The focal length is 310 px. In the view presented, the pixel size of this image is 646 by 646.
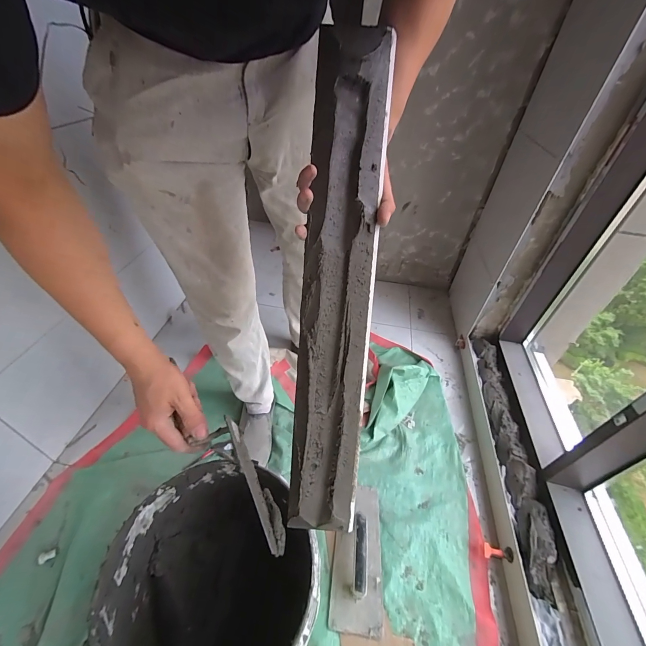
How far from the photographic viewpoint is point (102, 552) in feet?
2.398

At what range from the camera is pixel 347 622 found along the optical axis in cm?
67.5

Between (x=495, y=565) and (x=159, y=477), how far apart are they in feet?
3.026

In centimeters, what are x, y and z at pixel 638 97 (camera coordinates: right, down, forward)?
(74.7, -53.4, 73.4)

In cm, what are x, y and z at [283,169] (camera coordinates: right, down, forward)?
(-8.1, -31.5, 63.7)

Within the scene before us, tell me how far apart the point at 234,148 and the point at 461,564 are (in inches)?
41.86

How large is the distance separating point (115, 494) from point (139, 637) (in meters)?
0.417

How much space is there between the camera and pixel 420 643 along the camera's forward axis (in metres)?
0.670

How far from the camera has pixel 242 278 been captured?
656 mm

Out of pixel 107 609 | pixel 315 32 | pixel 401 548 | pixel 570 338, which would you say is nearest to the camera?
pixel 107 609

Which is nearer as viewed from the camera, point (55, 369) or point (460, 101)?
point (55, 369)

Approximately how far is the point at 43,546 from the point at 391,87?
118.2 centimetres

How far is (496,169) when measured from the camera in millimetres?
1237

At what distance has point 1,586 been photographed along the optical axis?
680mm

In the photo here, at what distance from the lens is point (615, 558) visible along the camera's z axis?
0.717 meters

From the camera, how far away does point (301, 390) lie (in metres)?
0.453

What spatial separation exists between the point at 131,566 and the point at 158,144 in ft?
2.193

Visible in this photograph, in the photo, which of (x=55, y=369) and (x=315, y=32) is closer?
(x=315, y=32)

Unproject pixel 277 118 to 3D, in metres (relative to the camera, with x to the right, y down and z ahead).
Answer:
(-0.081, -0.364, 0.551)

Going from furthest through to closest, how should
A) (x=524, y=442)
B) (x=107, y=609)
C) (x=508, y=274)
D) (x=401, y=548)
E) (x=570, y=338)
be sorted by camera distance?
(x=570, y=338) > (x=508, y=274) > (x=524, y=442) > (x=401, y=548) > (x=107, y=609)

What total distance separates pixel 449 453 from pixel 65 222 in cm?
107.2

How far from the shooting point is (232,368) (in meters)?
0.850

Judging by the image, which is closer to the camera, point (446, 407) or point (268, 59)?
point (268, 59)
